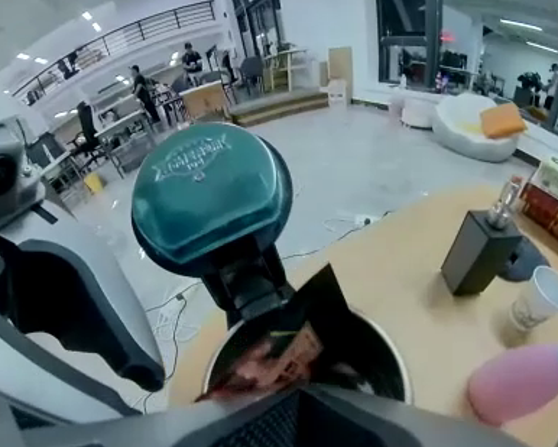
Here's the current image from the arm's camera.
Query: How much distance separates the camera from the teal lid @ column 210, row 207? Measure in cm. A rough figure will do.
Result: ~10 cm
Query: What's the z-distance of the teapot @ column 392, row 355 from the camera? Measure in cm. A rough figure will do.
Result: ~9 cm
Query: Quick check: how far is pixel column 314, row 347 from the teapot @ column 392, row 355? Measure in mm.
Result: ~42 mm
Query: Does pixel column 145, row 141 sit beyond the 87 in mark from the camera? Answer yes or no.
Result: yes
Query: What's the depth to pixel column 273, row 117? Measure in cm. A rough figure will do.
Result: ~347 cm
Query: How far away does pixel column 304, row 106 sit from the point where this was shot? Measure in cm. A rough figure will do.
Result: ~356 cm
